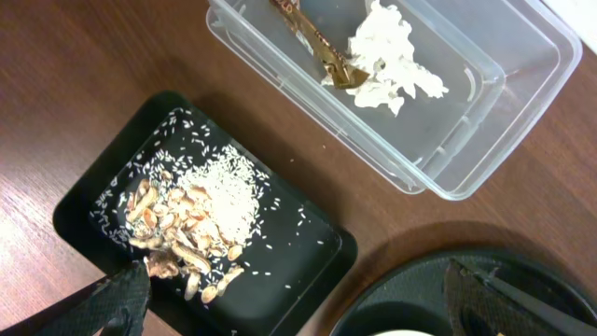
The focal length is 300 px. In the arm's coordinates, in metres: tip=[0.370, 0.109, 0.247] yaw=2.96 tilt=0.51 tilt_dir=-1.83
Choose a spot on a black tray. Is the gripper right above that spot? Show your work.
Black tray: at (262, 308)
Spot straight below the gripper: (287, 210)
Offset right in the picture ≈ -0.027 m
Offset up in the picture ≈ -0.113 m
Picture right, in the arm's axes = (cos(yaw), sin(yaw)) = (cos(2.96), sin(2.96)) = (-0.984, 0.181)
Picture up, in the arm's axes = (-sin(yaw), cos(yaw)) = (-0.181, -0.984)
Move = offset right × picture right + offset up × picture up = -0.027 × (-0.984, 0.181) + (-0.113) × (-0.181, -0.984) = (0.047, 0.106) m
New position = tip + move = (0.370, 0.109) + (0.047, 0.106) = (0.417, 0.215) m
Distance to move = √(0.047² + 0.106²) = 0.116 m
Lined up (within 0.02 m)? 0.116 ≥ 0.02, so no
